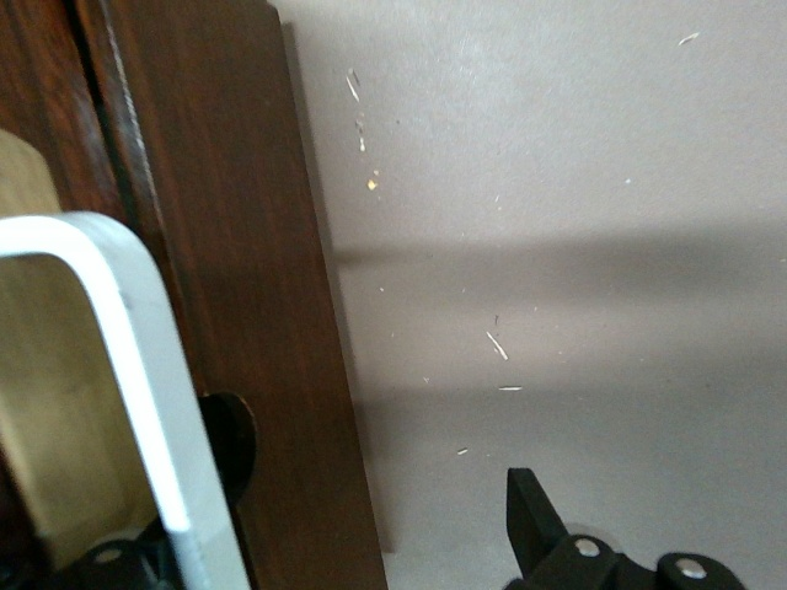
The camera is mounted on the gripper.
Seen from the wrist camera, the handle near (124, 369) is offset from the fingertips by 5 centimeters left.
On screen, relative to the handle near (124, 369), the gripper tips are lower.
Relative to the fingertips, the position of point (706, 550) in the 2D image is lower.
